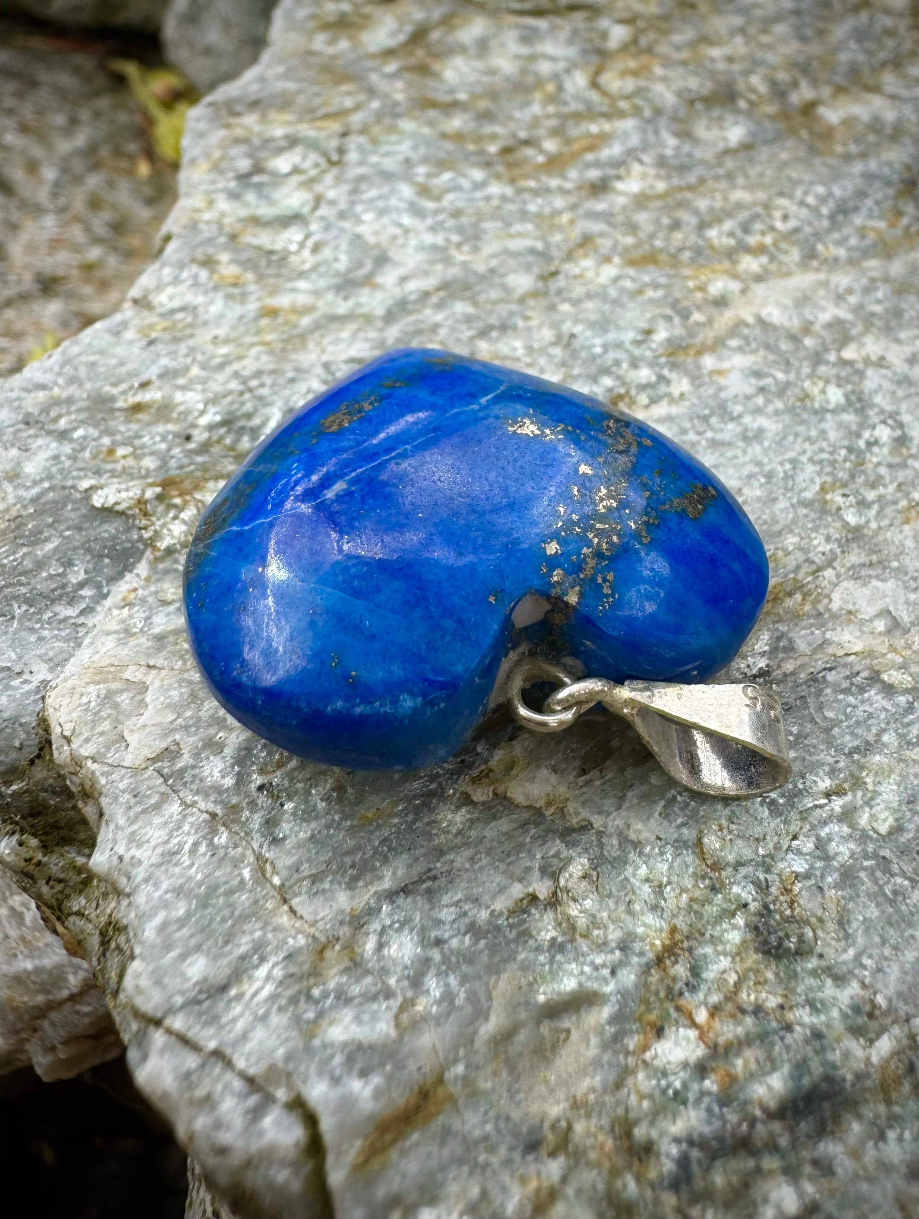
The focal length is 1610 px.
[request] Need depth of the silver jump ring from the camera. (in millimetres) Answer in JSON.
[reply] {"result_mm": 69}
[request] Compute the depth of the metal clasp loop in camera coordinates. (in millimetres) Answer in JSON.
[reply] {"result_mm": 70}
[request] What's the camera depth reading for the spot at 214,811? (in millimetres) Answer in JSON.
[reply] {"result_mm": 71}
